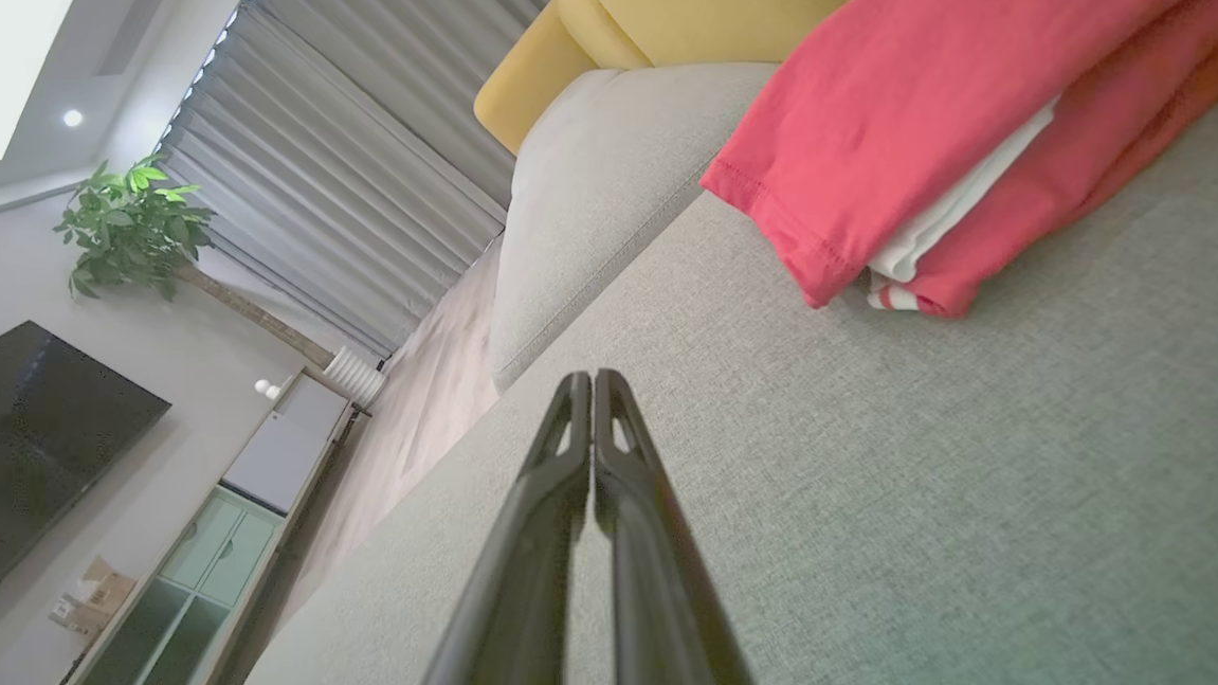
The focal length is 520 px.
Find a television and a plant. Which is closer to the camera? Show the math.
Television: at (6, 462), depth ≈ 187.0 cm
Plant: at (127, 230), depth ≈ 271.9 cm
Compare the depths: 187.0 < 271.9
Closer: television
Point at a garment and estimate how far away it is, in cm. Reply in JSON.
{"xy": [946, 104], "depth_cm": 17.7}
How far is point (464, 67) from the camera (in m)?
3.285
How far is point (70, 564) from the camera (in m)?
1.861
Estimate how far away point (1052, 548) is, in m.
0.123
